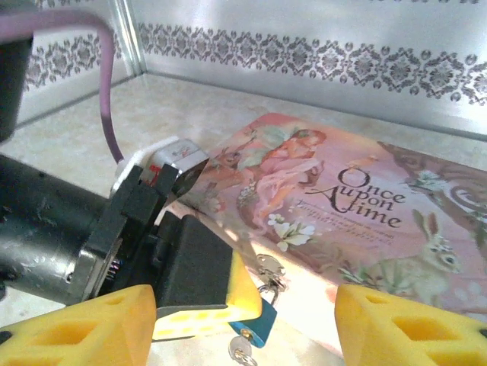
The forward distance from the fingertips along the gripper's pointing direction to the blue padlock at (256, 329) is 49 mm.
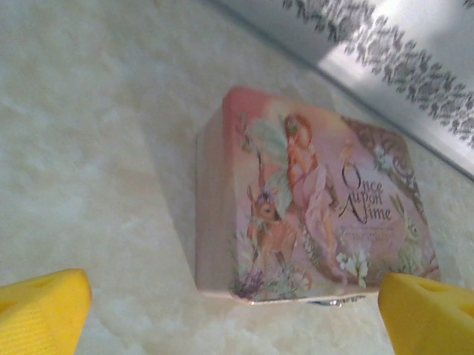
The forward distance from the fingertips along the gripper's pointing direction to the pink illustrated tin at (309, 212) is 143 mm.
